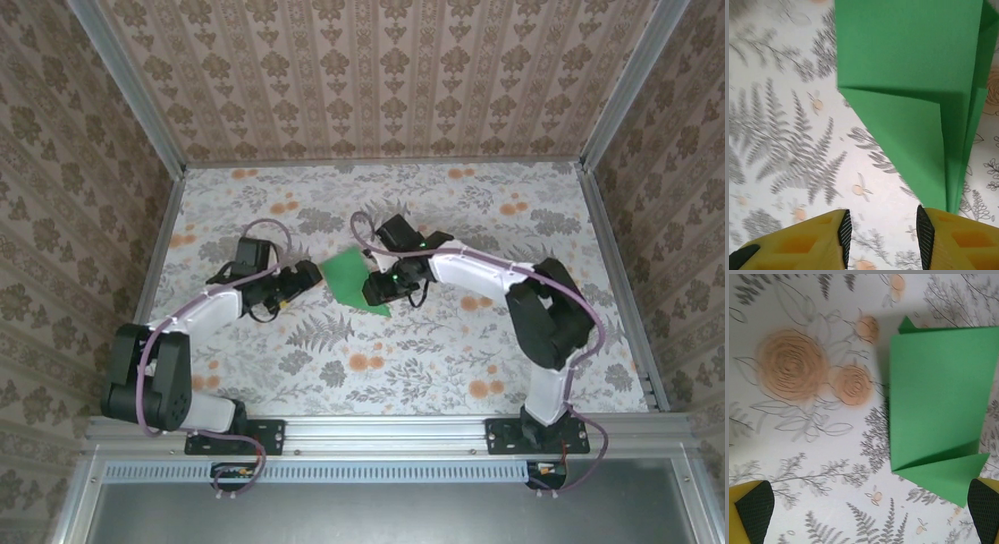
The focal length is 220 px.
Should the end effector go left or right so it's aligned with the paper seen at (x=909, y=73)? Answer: right
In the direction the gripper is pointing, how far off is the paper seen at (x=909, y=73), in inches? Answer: 2.9 inches
